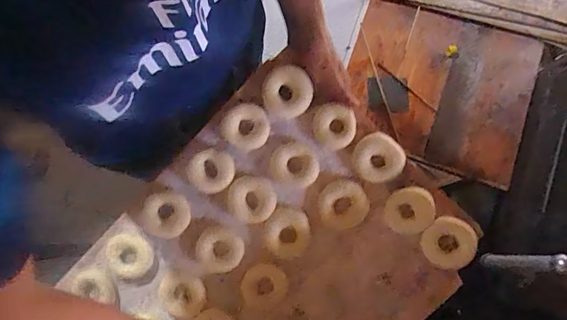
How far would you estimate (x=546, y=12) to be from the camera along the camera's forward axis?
1011 mm

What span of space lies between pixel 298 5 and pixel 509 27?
2.253 ft

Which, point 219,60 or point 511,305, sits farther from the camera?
point 511,305

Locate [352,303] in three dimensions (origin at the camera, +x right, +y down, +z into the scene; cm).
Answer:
(10.3, 21.5, 62.8)

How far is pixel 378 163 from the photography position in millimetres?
594

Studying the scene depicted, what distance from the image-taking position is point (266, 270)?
2.044 ft

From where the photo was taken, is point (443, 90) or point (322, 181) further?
point (443, 90)

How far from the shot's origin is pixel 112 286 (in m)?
0.648

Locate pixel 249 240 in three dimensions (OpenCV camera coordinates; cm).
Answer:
(-5.1, 11.9, 62.4)

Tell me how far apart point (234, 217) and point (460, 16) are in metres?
0.790

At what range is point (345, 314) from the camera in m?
0.629

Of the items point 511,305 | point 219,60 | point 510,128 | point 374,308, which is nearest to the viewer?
point 219,60

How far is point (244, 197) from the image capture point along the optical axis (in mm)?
619

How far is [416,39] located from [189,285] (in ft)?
2.584

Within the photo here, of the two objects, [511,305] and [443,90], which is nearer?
[511,305]

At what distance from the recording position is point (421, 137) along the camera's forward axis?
99.6cm

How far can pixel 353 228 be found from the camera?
615 millimetres

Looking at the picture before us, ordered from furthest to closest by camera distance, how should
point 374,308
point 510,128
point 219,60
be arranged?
point 510,128
point 374,308
point 219,60

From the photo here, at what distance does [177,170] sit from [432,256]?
39.6cm

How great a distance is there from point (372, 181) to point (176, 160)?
29.1 centimetres

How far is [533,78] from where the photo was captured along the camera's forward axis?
39.24 inches

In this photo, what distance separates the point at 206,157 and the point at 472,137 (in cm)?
67.9

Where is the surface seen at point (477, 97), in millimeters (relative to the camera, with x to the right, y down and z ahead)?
(469, -149, 1010)
